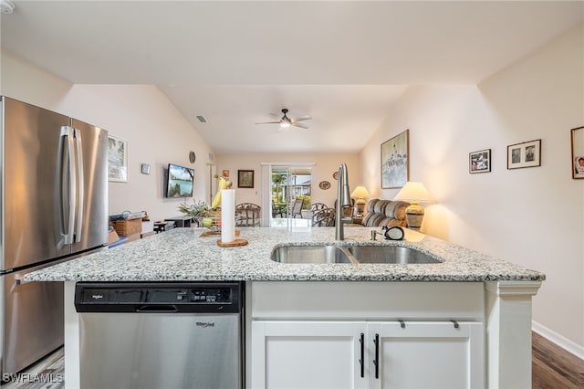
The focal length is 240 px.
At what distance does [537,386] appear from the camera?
1433mm

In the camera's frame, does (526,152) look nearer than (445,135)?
Yes

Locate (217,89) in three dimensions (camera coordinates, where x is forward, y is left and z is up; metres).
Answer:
(4.31, 1.35, 1.90)

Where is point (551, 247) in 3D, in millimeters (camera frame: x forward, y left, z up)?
(1876, -2052, -415)

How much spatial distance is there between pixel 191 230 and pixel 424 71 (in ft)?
8.37

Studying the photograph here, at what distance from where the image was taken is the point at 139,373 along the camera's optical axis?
91 centimetres

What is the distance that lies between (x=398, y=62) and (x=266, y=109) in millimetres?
3171

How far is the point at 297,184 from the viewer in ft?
25.1

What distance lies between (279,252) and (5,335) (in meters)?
1.76

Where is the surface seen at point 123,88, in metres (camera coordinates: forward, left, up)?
(3.46, 2.45, 1.55)

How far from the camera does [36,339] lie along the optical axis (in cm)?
160

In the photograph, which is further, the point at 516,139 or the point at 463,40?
the point at 516,139

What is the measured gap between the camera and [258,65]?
84.7 inches

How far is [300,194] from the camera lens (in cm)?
763

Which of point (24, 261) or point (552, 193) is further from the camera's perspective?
point (552, 193)

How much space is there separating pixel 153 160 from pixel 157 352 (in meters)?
4.05

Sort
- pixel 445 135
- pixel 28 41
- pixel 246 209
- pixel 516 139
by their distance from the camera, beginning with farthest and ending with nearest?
pixel 246 209
pixel 445 135
pixel 516 139
pixel 28 41

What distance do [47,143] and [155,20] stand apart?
1.12 meters

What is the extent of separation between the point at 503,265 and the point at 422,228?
301 cm

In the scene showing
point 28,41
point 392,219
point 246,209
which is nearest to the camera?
point 28,41

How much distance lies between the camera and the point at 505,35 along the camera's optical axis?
1.72 m

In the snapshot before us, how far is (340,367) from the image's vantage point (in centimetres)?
90

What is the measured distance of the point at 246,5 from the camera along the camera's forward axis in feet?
4.83
